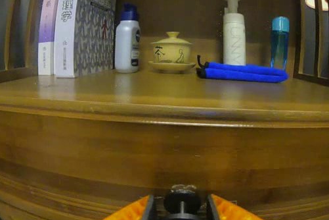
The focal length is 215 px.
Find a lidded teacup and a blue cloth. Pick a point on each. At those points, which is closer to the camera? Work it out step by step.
Lidded teacup: at (171, 51), depth ≈ 35.5 cm
Blue cloth: at (243, 72), depth ≈ 32.0 cm
Depths: 32.0 < 35.5
Closer to the camera: blue cloth
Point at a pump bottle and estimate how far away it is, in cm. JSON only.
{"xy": [234, 31], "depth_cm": 37.9}
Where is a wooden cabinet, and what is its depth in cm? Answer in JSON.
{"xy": [180, 153], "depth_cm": 15.0}
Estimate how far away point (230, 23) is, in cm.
37.9
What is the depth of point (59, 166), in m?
0.154
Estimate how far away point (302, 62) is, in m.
0.441
